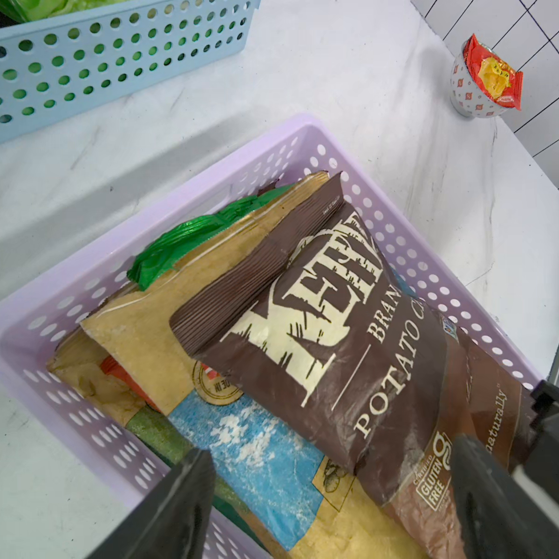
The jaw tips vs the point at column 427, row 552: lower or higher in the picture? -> higher
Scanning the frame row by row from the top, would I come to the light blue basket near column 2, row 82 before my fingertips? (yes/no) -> yes
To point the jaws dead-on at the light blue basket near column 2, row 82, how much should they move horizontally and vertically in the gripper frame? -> left by 7.8 inches / up by 4.1 inches
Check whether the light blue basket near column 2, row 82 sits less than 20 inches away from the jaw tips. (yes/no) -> yes
